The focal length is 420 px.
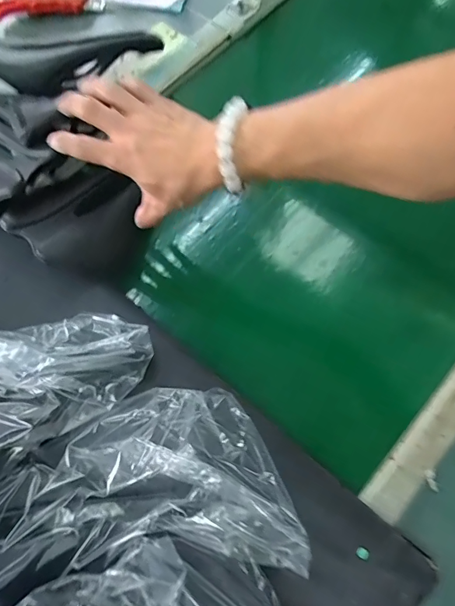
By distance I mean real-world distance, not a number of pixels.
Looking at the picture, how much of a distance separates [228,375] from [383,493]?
44.1 centimetres

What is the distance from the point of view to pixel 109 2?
0.665 metres

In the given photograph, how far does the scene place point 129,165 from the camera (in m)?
0.377

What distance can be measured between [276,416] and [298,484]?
463 millimetres

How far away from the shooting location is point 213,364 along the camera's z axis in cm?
79.3

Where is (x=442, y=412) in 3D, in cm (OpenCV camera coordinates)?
(22.0, 11.3, 41.4)

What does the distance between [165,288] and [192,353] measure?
6.31 inches

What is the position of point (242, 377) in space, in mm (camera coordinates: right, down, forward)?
(31, 151, 814)

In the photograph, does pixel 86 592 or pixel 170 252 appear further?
pixel 170 252

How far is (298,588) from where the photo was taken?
33.4 centimetres

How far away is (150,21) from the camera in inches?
26.41

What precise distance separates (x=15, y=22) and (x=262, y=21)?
34.7 cm

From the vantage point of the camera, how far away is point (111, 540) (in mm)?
320

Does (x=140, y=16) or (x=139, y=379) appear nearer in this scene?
(x=139, y=379)

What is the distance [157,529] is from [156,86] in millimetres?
558

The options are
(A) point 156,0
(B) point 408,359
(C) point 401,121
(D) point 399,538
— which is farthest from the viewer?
(B) point 408,359

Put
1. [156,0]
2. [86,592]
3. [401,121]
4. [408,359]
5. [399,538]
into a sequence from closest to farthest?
[401,121] < [86,592] < [399,538] < [156,0] < [408,359]

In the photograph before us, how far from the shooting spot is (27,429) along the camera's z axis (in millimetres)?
345

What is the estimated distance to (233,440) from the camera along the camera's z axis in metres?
0.381

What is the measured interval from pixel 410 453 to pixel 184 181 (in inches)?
12.90

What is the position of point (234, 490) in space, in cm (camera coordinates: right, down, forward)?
(0.7, 17.0, 36.1)

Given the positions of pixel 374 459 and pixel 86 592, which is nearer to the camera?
pixel 86 592

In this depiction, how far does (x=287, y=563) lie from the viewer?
1.061 feet
